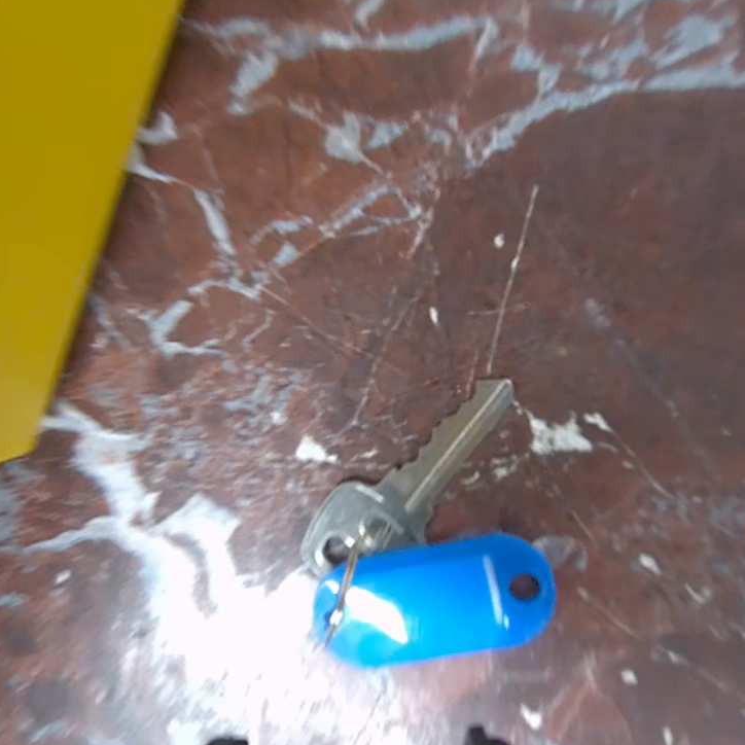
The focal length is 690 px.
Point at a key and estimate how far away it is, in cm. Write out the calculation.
Pixel: (370, 519)
Opposite edges: (309, 567), (483, 438)
Apparent size = √((483 - 309)² + (567 - 438)²) = 217 px
Physical size ≈ 4.4 cm
Distance from the camera = focal length · physical size / apparent size = 690 · 4.4 / 217 = 14.0 cm
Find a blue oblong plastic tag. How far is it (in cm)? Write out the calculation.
Pixel: (439, 601)
Opposite edges: (343, 616), (554, 582)
Apparent size = √((554 - 343)² + (616 - 582)²) = 214 px
Physical size ≈ 4.2 cm
Distance from the camera = focal length · physical size / apparent size = 690 · 4.2 / 214 = 13.5 cm
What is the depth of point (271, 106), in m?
0.142
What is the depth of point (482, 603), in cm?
13.4
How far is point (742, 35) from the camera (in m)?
0.129
